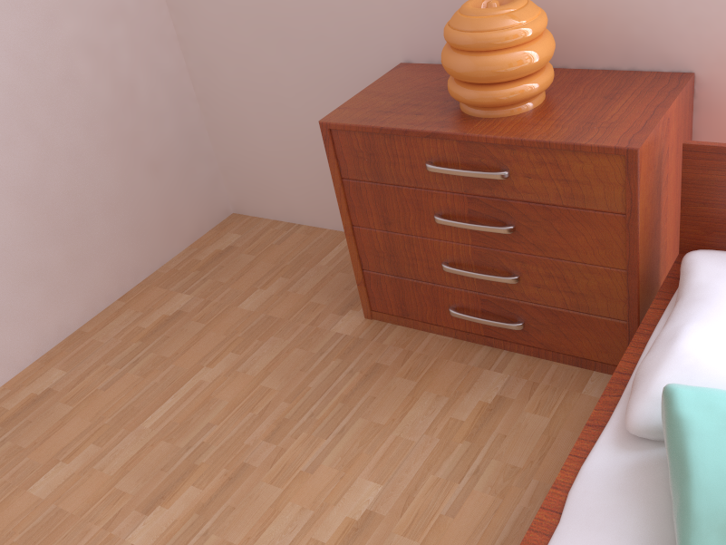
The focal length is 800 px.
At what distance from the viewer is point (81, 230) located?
2.58 m

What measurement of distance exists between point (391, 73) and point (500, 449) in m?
1.07

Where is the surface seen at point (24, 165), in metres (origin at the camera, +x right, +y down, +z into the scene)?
(-0.98, -0.31, 2.38)

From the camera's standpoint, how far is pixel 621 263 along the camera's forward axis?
1773mm

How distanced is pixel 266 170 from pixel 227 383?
0.93 metres

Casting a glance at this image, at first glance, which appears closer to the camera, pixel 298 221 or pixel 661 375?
pixel 661 375

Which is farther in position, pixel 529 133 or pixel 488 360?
pixel 488 360

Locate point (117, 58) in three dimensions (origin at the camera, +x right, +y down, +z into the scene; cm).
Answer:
(-77, -67, 258)

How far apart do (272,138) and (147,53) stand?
48cm

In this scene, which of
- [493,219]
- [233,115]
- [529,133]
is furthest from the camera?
[233,115]

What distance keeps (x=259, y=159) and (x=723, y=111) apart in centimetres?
157

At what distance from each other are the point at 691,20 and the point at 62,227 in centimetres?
186

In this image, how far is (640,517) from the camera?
1.23 meters

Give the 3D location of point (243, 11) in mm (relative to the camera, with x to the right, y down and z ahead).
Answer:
(-371, -811, 2537)

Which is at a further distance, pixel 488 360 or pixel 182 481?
pixel 488 360

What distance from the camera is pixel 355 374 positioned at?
215 cm

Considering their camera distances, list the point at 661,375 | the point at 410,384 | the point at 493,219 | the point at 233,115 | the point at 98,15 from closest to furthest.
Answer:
the point at 661,375
the point at 493,219
the point at 410,384
the point at 98,15
the point at 233,115

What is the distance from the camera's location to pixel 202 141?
293 cm

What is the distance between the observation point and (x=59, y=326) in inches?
101

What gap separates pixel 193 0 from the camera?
2630mm

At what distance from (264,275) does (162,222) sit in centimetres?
44

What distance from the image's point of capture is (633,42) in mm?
1906

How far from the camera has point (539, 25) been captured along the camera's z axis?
177 centimetres
